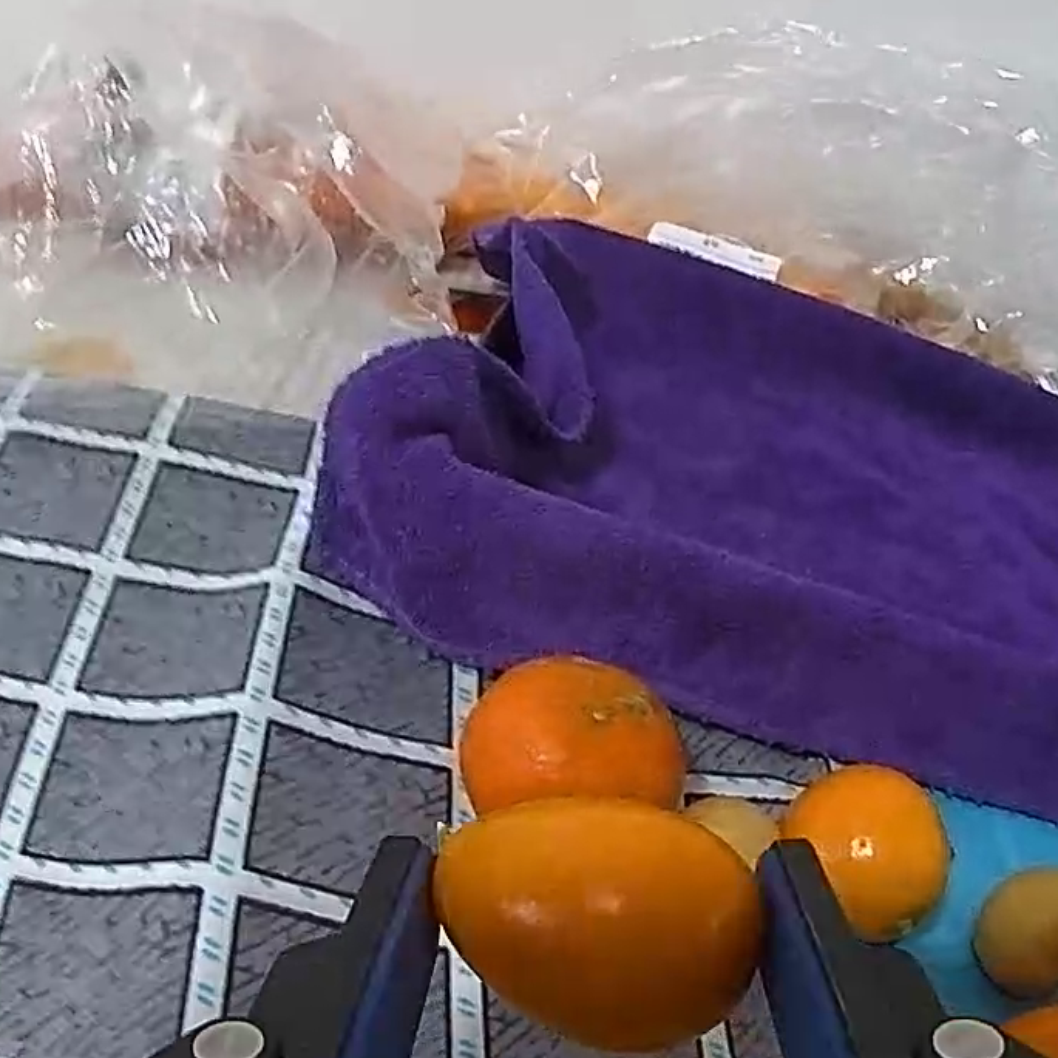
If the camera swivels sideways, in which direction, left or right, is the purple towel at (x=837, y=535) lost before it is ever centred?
Left
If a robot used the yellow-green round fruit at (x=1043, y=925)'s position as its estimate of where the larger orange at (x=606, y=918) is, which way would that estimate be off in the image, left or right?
Right
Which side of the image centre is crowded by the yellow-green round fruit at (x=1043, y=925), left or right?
Right
